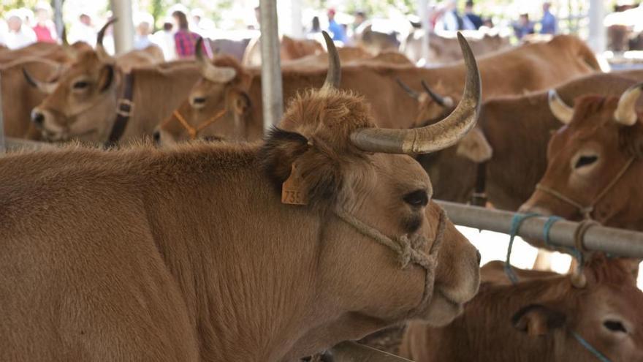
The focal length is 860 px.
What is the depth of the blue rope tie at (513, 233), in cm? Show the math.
Endpoints: (528, 214), (510, 282)
Actual span ~ 26.7 cm
Span in pixels = sqrt((528 - 510)**2 + (282 - 214)**2) = 70 px
Distance = focal length * actual span / span in pixels = 860 * 26.7 / 70 = 328.0 cm
